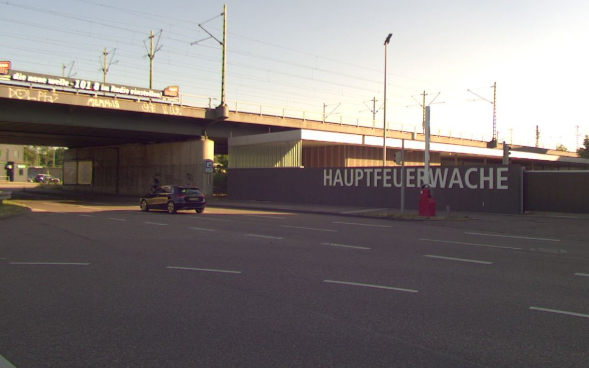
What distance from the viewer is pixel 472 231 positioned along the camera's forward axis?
17.4 metres

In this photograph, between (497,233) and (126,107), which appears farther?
(126,107)

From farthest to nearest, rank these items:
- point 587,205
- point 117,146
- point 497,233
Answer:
point 117,146, point 587,205, point 497,233

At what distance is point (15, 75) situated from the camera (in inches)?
1218

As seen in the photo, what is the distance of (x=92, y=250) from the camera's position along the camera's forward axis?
1093 cm

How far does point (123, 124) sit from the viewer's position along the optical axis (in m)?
37.1

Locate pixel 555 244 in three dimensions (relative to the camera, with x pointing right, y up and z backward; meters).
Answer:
(7.22, -1.64, -12.87)

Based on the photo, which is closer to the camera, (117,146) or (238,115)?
(238,115)

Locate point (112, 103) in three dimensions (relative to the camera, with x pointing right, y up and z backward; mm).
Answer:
(-12592, 5479, -34500)

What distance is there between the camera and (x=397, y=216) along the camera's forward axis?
73.9ft

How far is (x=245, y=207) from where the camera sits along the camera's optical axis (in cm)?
3090

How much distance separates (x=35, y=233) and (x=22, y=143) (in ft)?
133

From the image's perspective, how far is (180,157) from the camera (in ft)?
138

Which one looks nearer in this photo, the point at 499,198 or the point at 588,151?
the point at 499,198

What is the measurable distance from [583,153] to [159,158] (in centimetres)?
6718

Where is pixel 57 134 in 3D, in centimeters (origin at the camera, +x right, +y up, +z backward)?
(-1918, 395, -4076)

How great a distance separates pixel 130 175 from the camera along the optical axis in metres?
48.0

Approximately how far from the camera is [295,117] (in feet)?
146

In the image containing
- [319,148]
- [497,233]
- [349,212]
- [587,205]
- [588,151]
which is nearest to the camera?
[497,233]

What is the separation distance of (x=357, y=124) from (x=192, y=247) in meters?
39.4

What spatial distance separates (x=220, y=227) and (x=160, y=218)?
601 cm

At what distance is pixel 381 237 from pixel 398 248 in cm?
305

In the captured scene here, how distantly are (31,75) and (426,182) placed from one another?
989 inches
